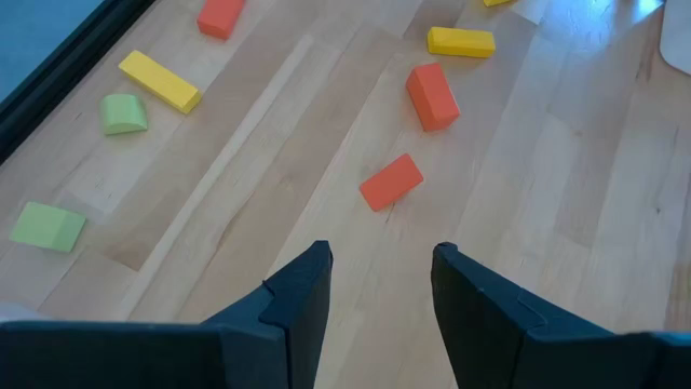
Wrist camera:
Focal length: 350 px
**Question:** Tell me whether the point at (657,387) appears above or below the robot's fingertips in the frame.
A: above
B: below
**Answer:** B

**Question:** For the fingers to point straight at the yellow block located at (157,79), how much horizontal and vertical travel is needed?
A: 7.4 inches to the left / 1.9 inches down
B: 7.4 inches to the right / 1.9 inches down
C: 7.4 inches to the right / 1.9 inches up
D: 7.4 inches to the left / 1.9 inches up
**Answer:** D

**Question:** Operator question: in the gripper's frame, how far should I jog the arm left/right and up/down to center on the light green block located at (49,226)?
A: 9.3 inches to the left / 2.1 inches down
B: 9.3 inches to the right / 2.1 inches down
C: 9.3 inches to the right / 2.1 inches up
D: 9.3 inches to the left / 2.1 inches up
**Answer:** A

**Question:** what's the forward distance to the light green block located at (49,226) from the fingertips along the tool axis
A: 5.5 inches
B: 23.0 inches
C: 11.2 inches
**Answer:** A

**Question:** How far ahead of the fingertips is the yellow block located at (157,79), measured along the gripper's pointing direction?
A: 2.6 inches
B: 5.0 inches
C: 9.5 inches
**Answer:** C

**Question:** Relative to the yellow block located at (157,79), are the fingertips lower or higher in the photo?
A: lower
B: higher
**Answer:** A

